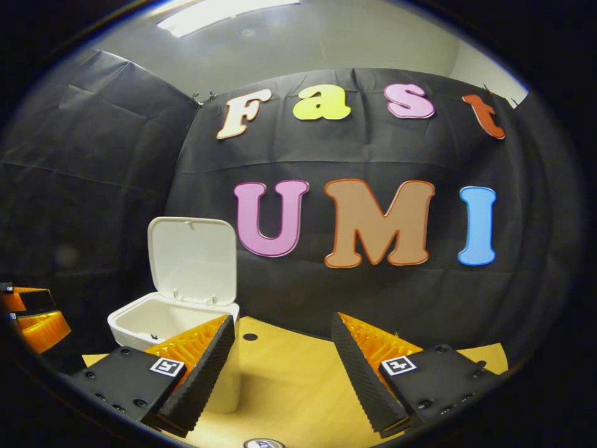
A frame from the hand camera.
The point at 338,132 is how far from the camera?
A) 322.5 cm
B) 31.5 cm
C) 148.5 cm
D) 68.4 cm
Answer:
D)
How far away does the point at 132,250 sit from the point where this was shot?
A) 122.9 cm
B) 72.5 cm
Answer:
B)
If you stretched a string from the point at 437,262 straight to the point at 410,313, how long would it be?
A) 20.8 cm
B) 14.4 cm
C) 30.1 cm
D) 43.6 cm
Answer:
A)
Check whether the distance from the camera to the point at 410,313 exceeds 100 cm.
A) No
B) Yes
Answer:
A)
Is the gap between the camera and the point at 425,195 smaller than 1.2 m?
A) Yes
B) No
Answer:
A)
